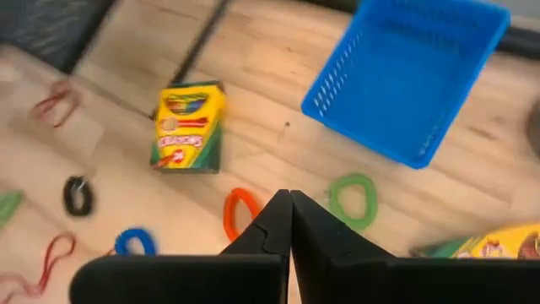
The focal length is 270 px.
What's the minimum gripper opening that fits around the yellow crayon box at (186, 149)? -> ~7.7 cm
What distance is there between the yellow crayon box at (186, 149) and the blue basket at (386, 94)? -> ~21.9 cm
